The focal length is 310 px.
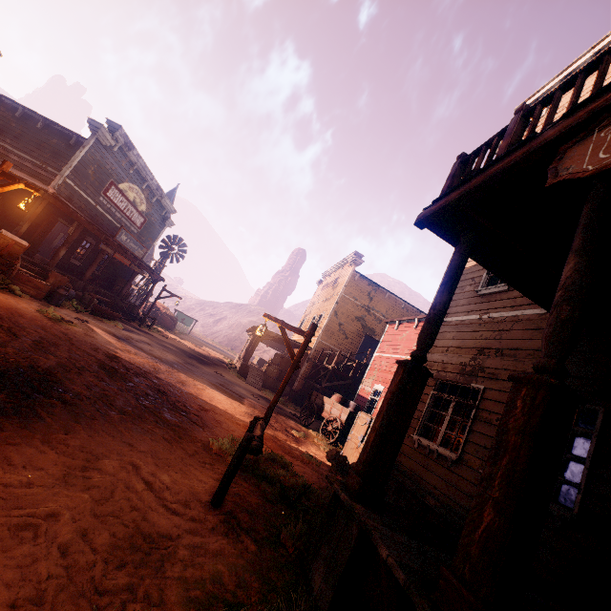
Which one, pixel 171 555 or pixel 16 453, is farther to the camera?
pixel 16 453

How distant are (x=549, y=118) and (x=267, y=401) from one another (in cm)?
1552

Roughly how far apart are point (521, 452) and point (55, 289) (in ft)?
48.2

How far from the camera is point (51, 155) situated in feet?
48.0

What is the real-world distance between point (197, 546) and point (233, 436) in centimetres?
419

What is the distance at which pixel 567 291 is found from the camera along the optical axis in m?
2.39

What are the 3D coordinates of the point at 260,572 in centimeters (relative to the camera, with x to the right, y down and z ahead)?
(-45, 265, 303)

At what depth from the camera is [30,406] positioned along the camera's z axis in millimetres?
3885

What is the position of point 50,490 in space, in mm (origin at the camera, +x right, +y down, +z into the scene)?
(-2230, 1613, 2668)

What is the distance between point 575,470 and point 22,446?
6.73 meters

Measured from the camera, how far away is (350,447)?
1086 cm

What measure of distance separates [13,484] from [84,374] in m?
3.92

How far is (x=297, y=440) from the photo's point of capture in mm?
10266

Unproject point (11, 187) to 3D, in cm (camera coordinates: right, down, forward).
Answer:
(-779, -313, 811)

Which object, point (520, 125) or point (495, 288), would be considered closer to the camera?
point (520, 125)

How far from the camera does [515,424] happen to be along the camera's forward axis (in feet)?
7.13

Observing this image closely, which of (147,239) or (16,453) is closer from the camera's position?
(16,453)

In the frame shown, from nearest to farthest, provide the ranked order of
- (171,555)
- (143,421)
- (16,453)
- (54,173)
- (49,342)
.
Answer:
(171,555) → (16,453) → (143,421) → (49,342) → (54,173)

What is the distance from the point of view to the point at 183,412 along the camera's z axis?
22.6 feet

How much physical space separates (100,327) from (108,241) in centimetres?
637

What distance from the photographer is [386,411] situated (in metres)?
3.65

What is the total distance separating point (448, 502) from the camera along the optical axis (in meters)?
5.49

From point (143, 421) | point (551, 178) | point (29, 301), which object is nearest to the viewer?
point (551, 178)
